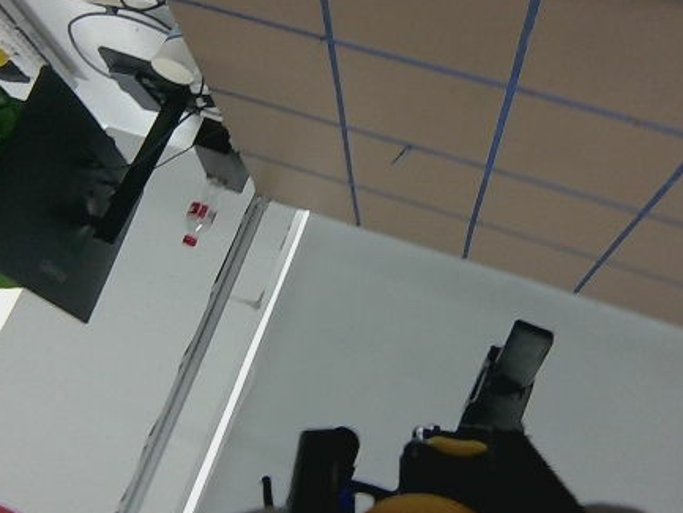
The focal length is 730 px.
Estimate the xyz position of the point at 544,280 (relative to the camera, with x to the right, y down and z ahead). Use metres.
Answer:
(0.425, 0.049, 1.527)

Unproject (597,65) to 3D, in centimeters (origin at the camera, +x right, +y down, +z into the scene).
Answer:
(28.2, -21.1, 79.1)

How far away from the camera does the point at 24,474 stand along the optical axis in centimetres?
256.2

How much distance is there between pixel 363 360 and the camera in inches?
104.07

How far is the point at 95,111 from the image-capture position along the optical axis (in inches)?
68.40

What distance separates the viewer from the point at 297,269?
2764 millimetres

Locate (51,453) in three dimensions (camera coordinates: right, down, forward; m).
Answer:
(-0.989, 0.670, 2.577)

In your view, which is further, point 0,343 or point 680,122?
point 0,343

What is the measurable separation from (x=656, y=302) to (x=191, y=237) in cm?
98.3

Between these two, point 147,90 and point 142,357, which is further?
point 142,357

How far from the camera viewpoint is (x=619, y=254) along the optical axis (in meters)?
1.270

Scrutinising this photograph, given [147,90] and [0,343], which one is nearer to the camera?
[147,90]

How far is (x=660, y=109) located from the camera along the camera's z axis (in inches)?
32.59

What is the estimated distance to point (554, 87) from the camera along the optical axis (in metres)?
0.859

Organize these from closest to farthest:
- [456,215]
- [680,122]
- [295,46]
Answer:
1. [680,122]
2. [295,46]
3. [456,215]

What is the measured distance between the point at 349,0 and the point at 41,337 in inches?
88.26

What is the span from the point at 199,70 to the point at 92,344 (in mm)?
1783

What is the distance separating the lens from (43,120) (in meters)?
1.194

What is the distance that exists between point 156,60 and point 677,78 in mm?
768

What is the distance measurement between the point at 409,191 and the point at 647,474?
167.3 centimetres

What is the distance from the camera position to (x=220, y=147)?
59.14 inches

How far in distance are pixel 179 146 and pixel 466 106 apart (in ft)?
2.672

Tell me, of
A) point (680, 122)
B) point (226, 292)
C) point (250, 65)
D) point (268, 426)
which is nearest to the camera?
point (680, 122)
